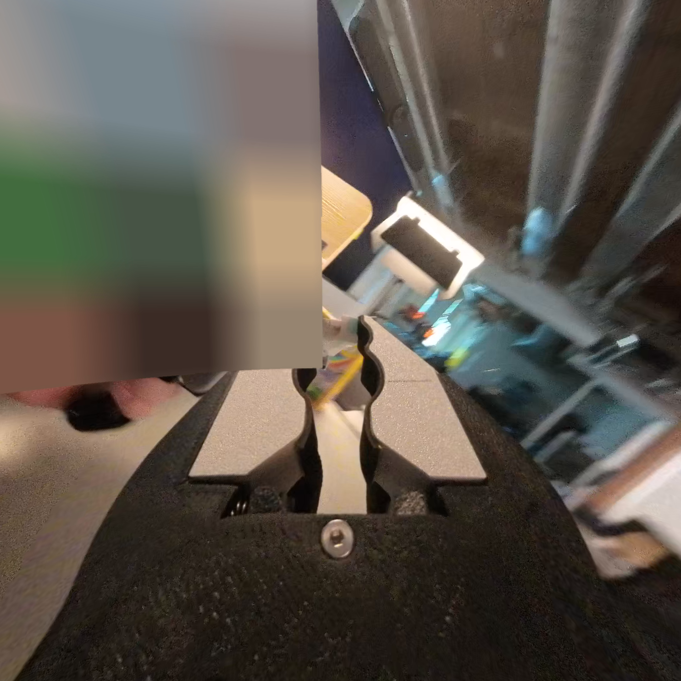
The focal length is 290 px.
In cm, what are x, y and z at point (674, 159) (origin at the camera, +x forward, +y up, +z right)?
(181.6, 115.3, 212.0)

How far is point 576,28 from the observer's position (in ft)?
4.90

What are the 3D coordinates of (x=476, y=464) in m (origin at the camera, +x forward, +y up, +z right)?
(0.066, -0.029, 0.032)

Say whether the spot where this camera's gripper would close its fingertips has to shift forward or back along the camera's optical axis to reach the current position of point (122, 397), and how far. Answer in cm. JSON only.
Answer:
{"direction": "forward", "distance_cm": 2.0}

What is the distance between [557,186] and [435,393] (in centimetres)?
335.9

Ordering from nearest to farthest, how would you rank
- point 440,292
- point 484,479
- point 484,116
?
point 484,479
point 440,292
point 484,116

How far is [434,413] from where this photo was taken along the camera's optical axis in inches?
3.14

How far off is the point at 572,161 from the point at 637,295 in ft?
8.43

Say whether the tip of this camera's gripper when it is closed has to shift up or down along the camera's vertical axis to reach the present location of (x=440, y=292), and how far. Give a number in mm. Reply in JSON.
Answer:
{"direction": "up", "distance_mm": 96}

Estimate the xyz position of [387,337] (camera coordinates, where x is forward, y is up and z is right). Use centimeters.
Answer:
(11.3, 0.1, 1.9)

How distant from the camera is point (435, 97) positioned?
8.988ft

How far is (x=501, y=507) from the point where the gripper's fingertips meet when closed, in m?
0.11

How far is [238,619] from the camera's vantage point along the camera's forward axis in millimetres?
41

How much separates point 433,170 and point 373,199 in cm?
213.8

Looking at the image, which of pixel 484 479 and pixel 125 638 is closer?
pixel 125 638

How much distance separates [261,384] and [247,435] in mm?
20

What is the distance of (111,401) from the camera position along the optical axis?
0.565ft

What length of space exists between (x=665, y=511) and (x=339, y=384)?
7.28 metres

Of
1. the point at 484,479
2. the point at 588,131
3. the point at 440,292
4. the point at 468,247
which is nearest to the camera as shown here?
the point at 484,479

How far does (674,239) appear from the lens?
296.1 centimetres

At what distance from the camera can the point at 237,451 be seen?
69 mm

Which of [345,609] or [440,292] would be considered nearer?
[345,609]

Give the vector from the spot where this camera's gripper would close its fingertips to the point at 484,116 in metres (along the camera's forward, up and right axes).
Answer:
(2.775, 2.279, 1.474)

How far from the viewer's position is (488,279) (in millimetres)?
4902

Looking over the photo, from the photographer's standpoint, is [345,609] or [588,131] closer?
[345,609]

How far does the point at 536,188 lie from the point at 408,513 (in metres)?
3.56

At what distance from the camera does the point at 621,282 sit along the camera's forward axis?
10.305 ft
